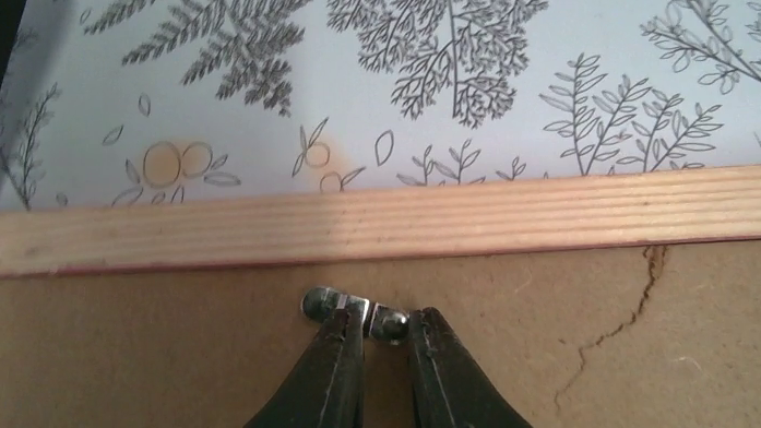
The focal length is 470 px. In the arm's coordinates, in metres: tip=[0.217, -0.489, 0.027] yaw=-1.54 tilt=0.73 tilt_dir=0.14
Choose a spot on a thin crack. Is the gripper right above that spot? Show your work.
Thin crack: pixel (642, 307)
Spot straight below the gripper: (387, 333)
Gap right in the picture ≈ 0.054 m
Gap up in the picture ≈ 0.005 m
Picture right, in the arm's axes = (cos(yaw), sin(yaw)) = (cos(-1.54), sin(-1.54)) = (0.031, -1.000)
Picture up, in the arm's axes = (-sin(yaw), cos(yaw)) = (1.000, 0.031)
Move = gap right × picture right + gap up × picture up = 0.054 × (0.031, -1.000) + 0.005 × (1.000, 0.031) = (0.007, -0.054) m
Goal = tip + move = (0.217, -0.489) + (0.007, -0.054) = (0.224, -0.543) m
Distance to move = √(0.007² + (-0.054)²) = 0.054 m
Lined up (within 0.02 m)? 0.054 ≥ 0.02, so no
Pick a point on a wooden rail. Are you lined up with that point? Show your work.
Wooden rail: pixel (458, 215)
Spot straight below the gripper: (387, 333)
Gap right in the picture ≈ 0.016 m
Gap up in the picture ≈ 0.025 m
Picture right, in the arm's axes = (cos(yaw), sin(yaw)) = (cos(-1.54), sin(-1.54)) = (0.031, -1.000)
Picture up, in the arm's axes = (-sin(yaw), cos(yaw)) = (1.000, 0.031)
Move = gap right × picture right + gap up × picture up = 0.016 × (0.031, -1.000) + 0.025 × (1.000, 0.031) = (0.025, -0.015) m
Goal = tip + move = (0.217, -0.489) + (0.025, -0.015) = (0.242, -0.504) m
Distance to move = √(0.025² + (-0.015)²) = 0.029 m
Lined up (within 0.02 m)? 0.029 ≥ 0.02, so no
